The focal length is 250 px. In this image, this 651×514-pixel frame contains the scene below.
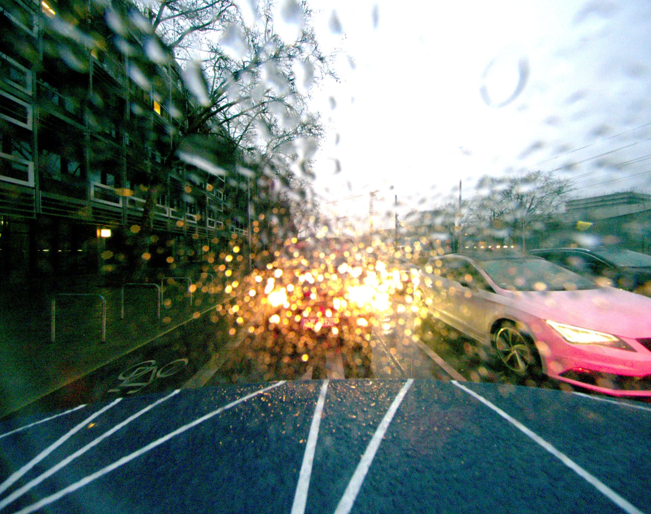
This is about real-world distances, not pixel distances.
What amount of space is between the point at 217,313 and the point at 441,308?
19.7 ft

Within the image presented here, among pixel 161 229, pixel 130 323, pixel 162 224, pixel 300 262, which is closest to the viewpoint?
pixel 300 262

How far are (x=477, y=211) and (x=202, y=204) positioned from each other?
2256 inches

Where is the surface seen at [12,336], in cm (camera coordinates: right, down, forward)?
(-642, 162, 517)

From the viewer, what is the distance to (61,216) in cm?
1325

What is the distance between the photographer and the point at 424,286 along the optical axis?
531 centimetres

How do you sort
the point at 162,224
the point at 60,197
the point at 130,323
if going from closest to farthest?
1. the point at 130,323
2. the point at 60,197
3. the point at 162,224

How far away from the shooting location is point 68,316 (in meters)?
6.69

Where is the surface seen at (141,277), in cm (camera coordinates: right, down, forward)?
(-828, 92, 1125)

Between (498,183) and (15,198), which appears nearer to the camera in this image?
(15,198)

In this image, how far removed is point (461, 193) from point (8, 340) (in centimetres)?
2100

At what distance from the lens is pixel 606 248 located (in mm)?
36136

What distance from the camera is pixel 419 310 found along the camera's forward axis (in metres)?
5.40

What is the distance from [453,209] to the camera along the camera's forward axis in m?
70.0

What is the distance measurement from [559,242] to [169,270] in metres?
59.5

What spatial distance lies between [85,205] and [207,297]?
10094 mm

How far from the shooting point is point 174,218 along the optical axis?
21911mm

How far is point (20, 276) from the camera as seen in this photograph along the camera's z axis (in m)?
14.1

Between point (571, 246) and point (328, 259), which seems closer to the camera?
point (328, 259)

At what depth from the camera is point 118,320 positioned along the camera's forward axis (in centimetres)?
581

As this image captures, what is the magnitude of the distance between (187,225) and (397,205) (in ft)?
92.3

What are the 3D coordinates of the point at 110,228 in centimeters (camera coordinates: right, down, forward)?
(-1473, -198, 1713)

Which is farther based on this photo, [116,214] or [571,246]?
[571,246]
